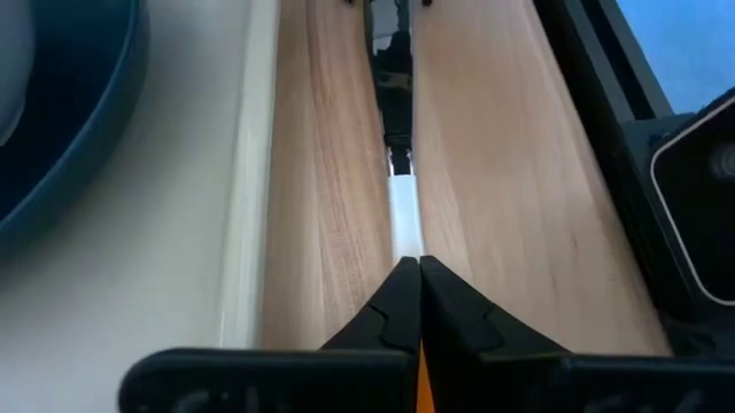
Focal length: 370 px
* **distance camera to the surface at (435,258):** 103 millimetres
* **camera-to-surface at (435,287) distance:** 83 millimetres
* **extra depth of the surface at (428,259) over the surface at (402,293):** 22 millimetres
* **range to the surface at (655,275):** 100 millimetres
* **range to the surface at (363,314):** 70 millimetres
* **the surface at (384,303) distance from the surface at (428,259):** 31 millimetres
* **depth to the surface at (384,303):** 75 millimetres
